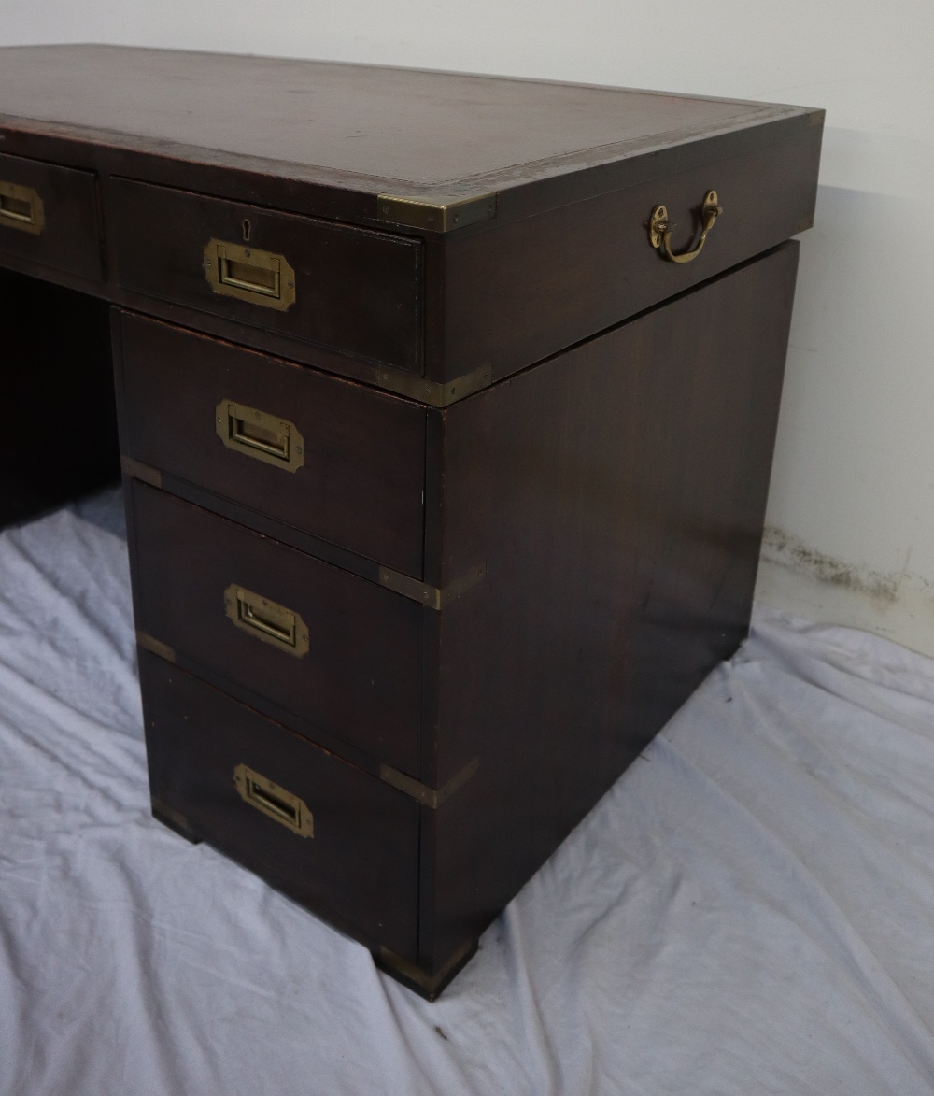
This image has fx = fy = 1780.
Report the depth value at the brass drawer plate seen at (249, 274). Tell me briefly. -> Roughly 168 centimetres from the viewpoint.
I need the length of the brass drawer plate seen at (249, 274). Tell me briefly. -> 9 centimetres.
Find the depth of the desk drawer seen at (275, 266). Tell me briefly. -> About 164 centimetres from the camera.
